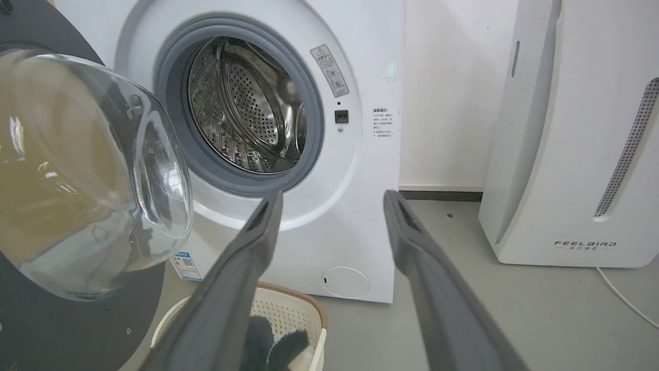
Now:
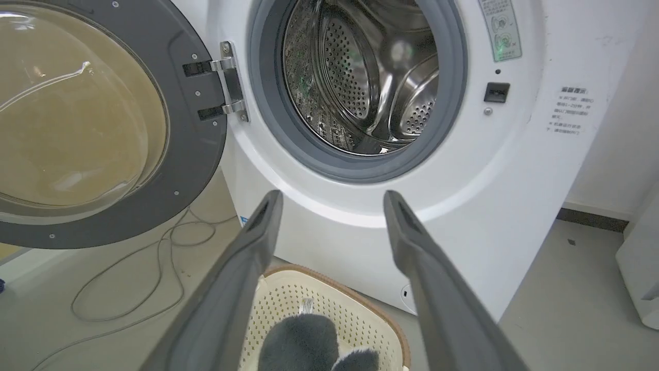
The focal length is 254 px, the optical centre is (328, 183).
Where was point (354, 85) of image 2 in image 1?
[262, 117]
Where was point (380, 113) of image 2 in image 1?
[288, 138]
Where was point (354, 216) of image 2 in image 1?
hidden
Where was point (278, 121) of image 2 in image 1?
[192, 155]
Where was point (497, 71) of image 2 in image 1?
[338, 103]
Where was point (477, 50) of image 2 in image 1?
[323, 91]
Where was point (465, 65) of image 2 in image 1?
[319, 101]
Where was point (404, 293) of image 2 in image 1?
[325, 280]
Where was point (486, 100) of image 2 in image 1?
[337, 122]
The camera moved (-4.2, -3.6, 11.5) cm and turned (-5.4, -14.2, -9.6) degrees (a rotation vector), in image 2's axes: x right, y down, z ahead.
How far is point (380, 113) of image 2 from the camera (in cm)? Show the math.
In image 1: (288, 138)
Lens distortion: small
Corrected for the turn = (288, 138) rotated by (5.4, 14.2, 9.6) degrees = (361, 112)
Parallax in x = 361 - 380 = -19 px
Pixels from centre = 361 - 328 = 33 px
Depth = (focal length · move right - pixels from centre · move ahead) / parallax = (254 · (-4.2) - 33 · 11.5) / (-19) = (-1066.8 - 379.5) / (-19) = -1446.3 / (-19) = 76.1 cm
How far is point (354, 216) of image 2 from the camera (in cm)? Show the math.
In image 1: hidden, so can't triangulate
Depth ≈ 47.6 cm
